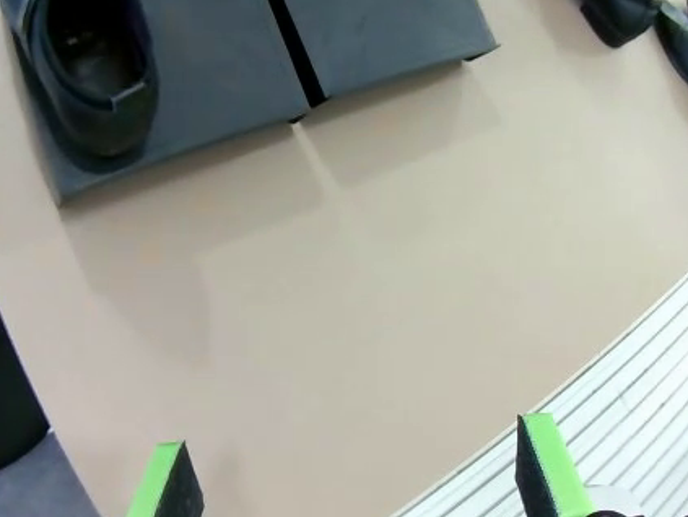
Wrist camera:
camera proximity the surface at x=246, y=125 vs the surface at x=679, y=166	the surface at x=246, y=125
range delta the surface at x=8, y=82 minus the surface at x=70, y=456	6.6 cm
